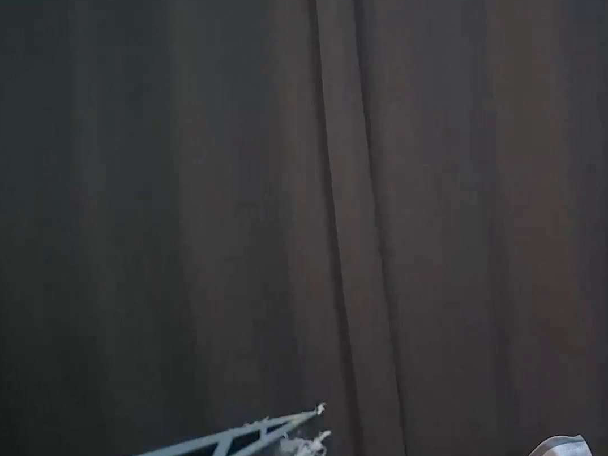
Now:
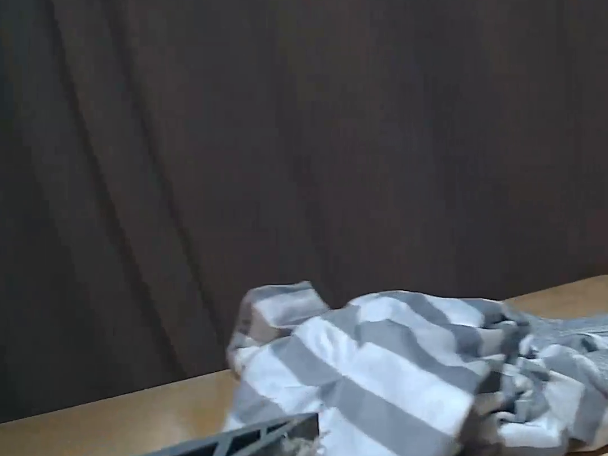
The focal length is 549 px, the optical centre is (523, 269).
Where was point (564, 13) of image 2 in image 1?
out of view
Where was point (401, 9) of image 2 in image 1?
[598, 205]
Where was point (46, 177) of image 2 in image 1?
[297, 300]
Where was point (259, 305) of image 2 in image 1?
[555, 449]
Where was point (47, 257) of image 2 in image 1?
[280, 364]
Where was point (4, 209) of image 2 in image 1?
[254, 318]
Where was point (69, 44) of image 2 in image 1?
[338, 202]
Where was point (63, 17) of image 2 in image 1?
[337, 180]
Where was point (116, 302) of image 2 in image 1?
[329, 410]
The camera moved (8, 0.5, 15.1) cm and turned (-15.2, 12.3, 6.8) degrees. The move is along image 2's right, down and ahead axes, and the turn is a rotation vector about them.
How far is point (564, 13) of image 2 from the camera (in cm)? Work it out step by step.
Same point in image 1: out of view, so can't triangulate
Estimated depth ~ 91.0 cm
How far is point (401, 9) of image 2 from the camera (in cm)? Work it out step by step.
Same point in image 1: (598, 205)
Lens distortion: too large to triangulate
Estimated depth ~ 81.8 cm
